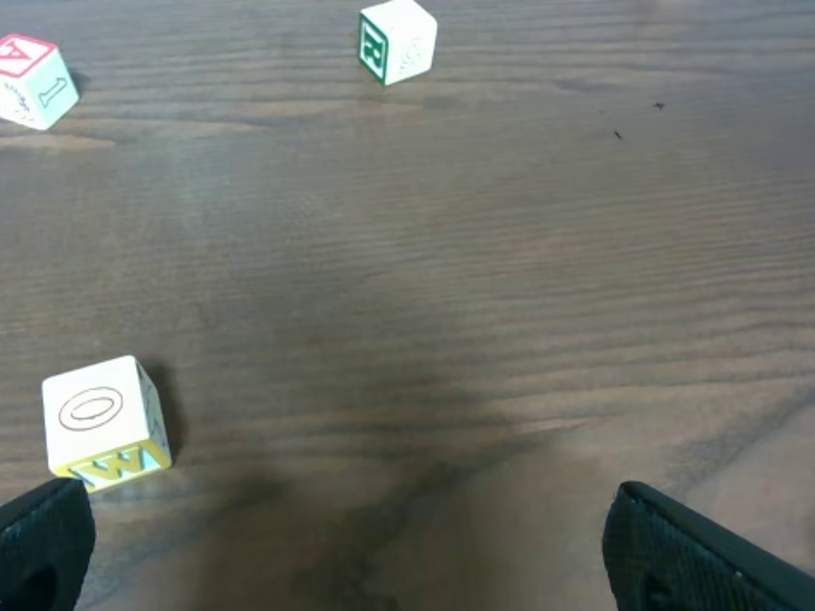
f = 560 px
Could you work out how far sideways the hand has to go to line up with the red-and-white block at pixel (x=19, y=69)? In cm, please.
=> It's 15.3 centimeters to the left.
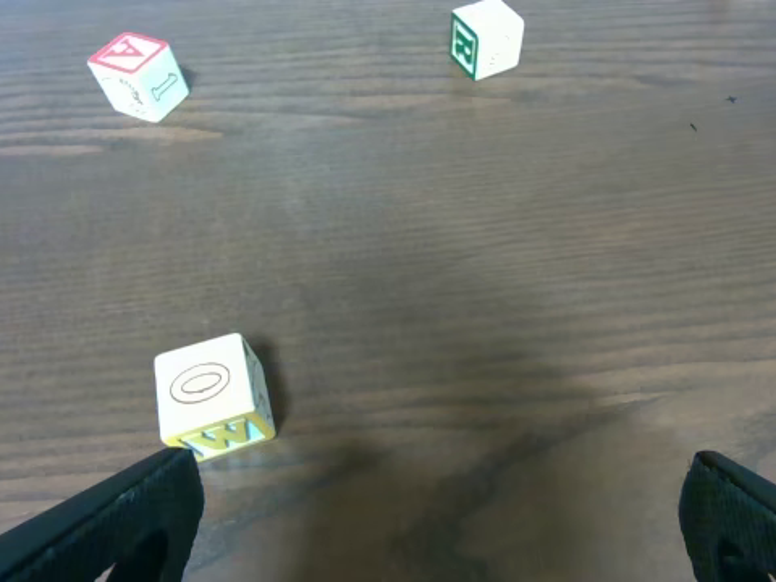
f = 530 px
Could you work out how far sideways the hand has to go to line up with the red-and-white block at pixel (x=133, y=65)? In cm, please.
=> It's 15.3 centimeters to the left.
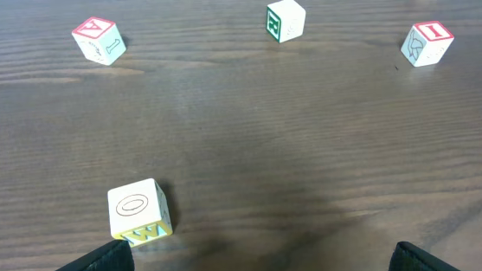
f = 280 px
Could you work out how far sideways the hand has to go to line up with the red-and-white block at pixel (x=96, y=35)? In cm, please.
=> It's 15.3 centimeters to the left.
